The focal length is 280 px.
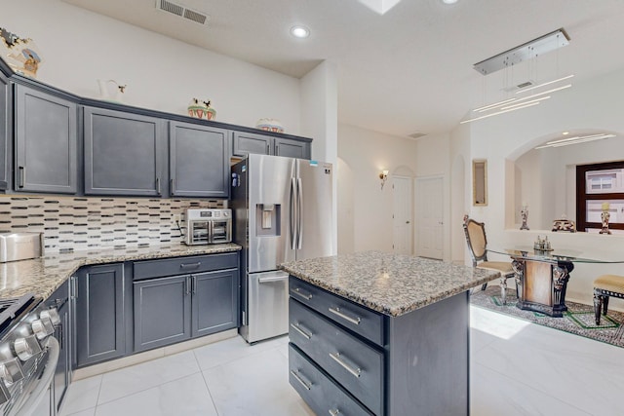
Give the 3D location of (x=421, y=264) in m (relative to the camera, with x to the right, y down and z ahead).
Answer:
(0.71, 0.37, 1.80)

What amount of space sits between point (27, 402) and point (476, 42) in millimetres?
4127

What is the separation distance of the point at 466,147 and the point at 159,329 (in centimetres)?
554

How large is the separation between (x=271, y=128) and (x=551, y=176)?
6425 millimetres

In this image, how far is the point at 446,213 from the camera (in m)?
6.34

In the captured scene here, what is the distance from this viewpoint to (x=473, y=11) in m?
2.44

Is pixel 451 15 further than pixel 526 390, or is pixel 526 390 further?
pixel 451 15

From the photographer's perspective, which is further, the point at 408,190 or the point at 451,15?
the point at 408,190

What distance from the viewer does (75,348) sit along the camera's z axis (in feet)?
6.61

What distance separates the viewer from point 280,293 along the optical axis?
2.76 m

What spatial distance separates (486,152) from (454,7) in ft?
10.2

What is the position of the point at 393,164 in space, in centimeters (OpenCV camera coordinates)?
(194, -105, 659)

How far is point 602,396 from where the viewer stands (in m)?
1.88

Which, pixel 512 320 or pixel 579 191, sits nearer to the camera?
pixel 512 320

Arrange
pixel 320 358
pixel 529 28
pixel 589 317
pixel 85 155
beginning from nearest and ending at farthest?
1. pixel 320 358
2. pixel 85 155
3. pixel 529 28
4. pixel 589 317

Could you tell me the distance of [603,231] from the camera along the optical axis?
3666 mm

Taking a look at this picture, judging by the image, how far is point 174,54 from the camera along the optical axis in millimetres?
2943

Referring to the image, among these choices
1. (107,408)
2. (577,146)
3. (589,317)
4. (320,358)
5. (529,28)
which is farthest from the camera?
(577,146)

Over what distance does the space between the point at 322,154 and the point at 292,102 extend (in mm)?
963

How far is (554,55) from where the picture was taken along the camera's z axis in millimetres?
3195

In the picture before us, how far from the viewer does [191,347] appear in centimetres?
256

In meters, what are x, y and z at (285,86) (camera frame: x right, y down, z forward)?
(-0.36, -1.63, 3.69)

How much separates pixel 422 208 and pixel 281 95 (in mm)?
4820
